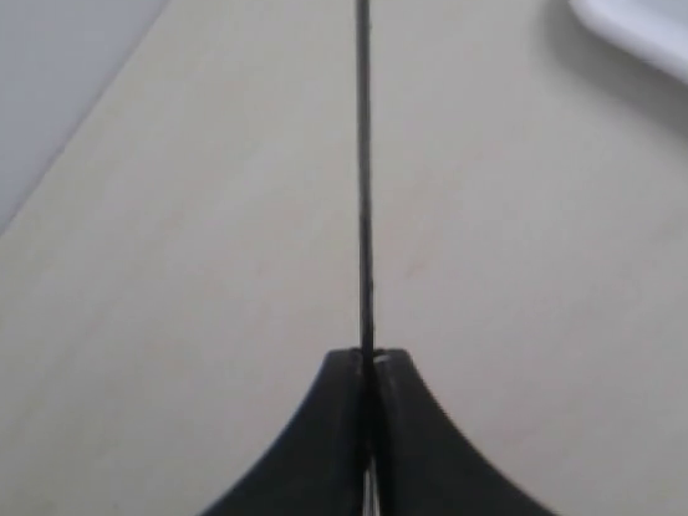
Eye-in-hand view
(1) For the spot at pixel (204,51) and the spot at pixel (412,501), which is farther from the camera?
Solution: The spot at pixel (204,51)
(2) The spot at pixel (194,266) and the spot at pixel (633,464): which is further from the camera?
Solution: The spot at pixel (194,266)
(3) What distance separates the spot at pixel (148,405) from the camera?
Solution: 28.5 centimeters
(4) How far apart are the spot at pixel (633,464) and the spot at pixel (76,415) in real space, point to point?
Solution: 24.6 centimeters
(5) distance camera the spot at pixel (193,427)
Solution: 27.0 centimeters
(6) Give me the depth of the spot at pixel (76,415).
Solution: 30.4 centimeters
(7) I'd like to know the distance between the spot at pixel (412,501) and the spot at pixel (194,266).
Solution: 23.5 centimeters
